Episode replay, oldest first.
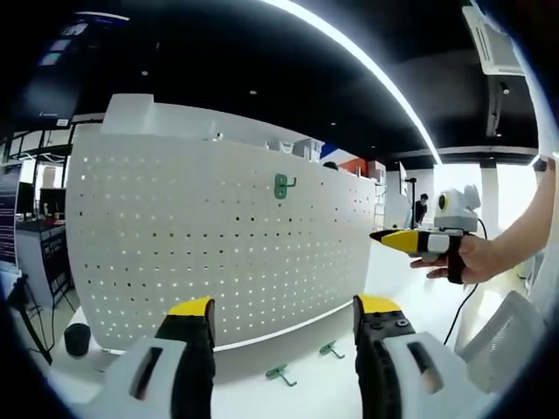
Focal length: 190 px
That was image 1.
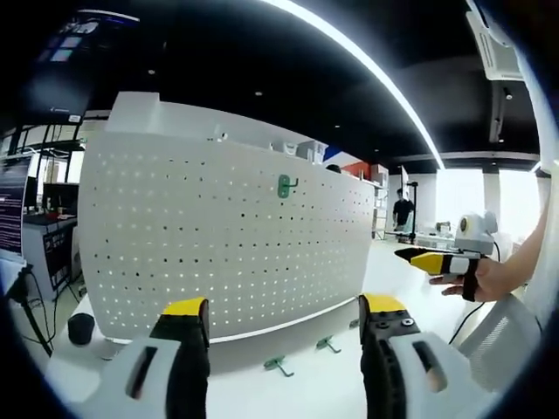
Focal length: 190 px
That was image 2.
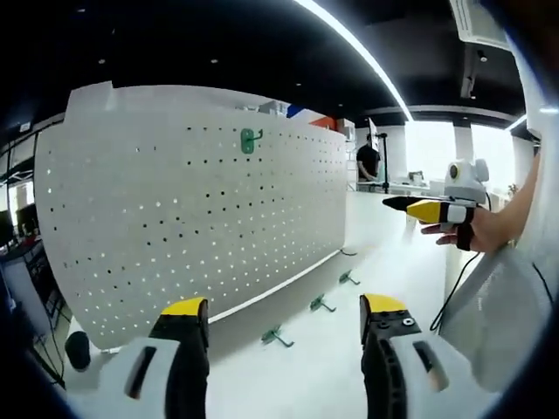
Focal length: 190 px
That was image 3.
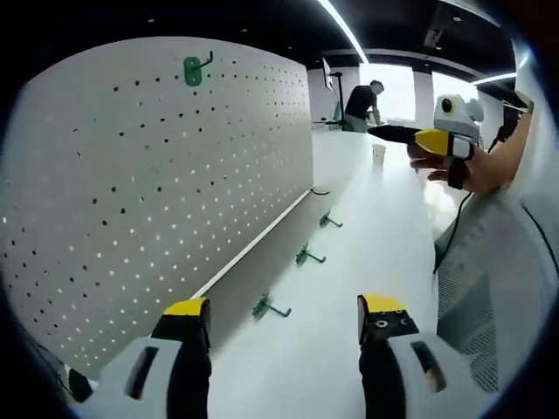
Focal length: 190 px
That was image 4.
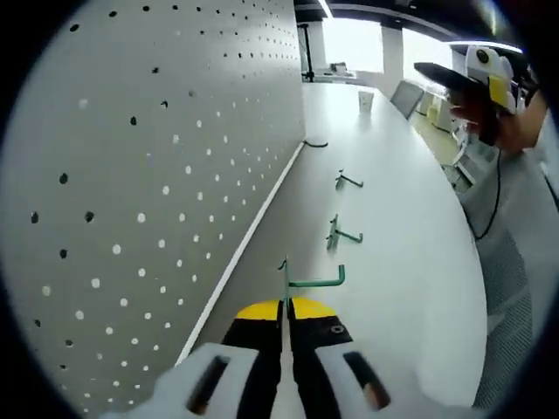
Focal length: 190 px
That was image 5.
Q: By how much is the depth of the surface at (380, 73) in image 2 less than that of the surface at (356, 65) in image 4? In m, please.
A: 2.406 metres
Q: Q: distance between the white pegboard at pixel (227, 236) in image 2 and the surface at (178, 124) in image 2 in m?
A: 2.760 metres
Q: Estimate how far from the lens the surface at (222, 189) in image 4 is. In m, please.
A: 0.264 metres
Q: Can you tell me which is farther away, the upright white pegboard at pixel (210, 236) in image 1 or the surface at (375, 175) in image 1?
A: The surface at (375, 175) in image 1
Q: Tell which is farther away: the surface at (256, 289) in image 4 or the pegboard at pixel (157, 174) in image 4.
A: The surface at (256, 289) in image 4
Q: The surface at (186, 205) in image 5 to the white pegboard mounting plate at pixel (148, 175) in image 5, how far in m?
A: 0.042 metres
